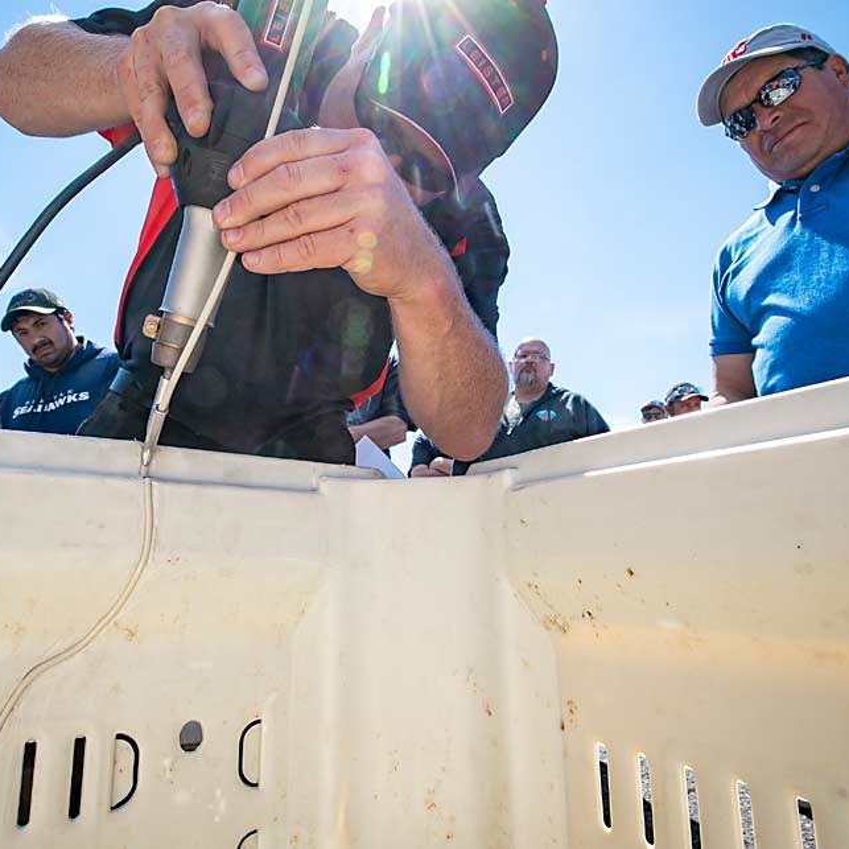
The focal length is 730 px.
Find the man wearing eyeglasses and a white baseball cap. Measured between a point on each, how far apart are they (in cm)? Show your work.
Man wearing eyeglasses: pixel (520, 416), depth: about 195.0 cm
White baseball cap: pixel (745, 56), depth: about 110.1 cm
Difference across the image: about 54.8 cm
Depth difference = 195.0 - 110.1 = 84.9 cm
Distance = sqrt(difference across the image^2 + depth difference^2) = sqrt(54.8^2 + 84.9^2) = 101.0 cm
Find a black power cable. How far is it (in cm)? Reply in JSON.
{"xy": [8, 272], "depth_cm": 64.9}
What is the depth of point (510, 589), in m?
0.50
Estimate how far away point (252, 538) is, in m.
0.50
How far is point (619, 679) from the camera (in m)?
0.46
